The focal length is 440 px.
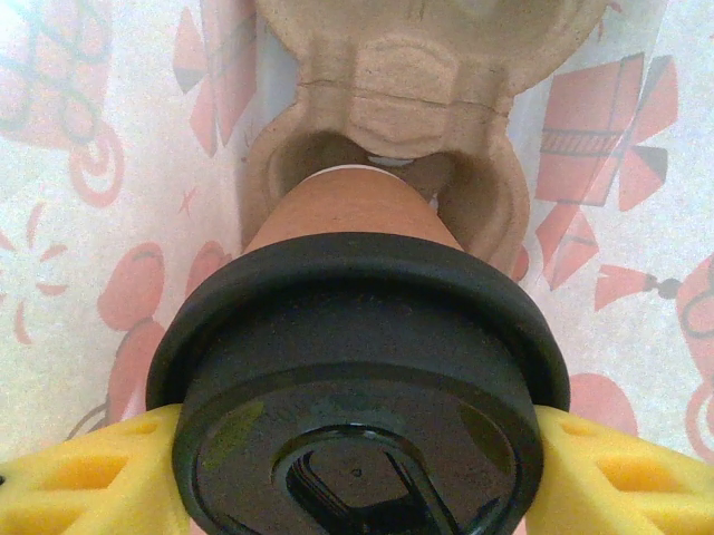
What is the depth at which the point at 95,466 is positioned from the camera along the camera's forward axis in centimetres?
7.1

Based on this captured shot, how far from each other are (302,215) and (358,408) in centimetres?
6.0

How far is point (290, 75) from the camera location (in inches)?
7.14

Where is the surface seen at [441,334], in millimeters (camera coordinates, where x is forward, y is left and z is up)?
(70, -14, -11)

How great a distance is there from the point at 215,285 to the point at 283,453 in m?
0.03

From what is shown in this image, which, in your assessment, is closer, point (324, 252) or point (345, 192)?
point (324, 252)

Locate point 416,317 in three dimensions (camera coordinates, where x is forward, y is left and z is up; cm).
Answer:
(7.1, -1.0, -0.8)

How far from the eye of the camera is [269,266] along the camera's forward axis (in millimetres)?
74

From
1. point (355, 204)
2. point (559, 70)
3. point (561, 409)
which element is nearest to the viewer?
point (561, 409)

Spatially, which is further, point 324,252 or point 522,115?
point 522,115

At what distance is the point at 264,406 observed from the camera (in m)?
0.07

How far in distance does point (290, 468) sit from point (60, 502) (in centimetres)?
3.4

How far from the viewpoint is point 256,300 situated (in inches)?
2.99

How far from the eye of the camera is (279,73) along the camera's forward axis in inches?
7.13

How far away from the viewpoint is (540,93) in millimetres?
175

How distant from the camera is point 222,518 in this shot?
85mm

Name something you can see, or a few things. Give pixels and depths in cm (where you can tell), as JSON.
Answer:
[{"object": "pulp carrier", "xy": [413, 89]}, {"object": "takeout coffee", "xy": [357, 334], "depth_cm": 6.7}, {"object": "red-and-white bag", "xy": [78, 223]}]

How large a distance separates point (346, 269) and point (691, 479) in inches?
2.37
